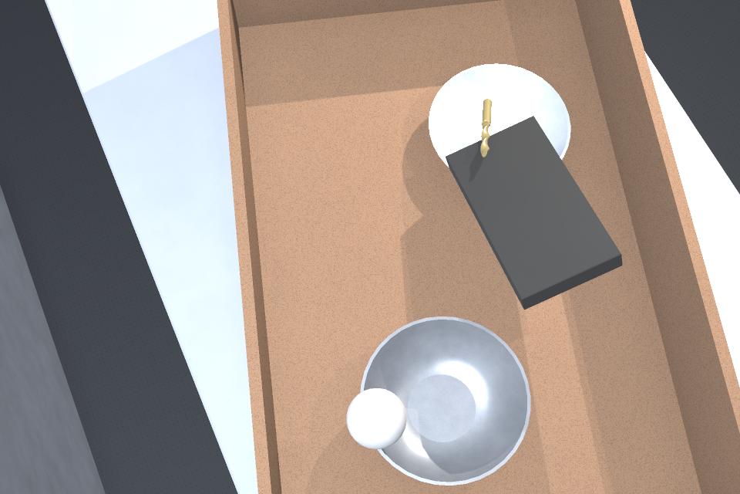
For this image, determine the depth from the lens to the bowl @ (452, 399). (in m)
0.874 m.

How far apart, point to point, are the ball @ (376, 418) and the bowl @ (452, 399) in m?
0.122 m.

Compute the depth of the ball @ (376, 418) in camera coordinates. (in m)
0.775 m.

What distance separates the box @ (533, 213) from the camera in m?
0.857 m.

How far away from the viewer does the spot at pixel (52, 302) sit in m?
1.784 m.

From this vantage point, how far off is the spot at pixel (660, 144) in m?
0.849 m.

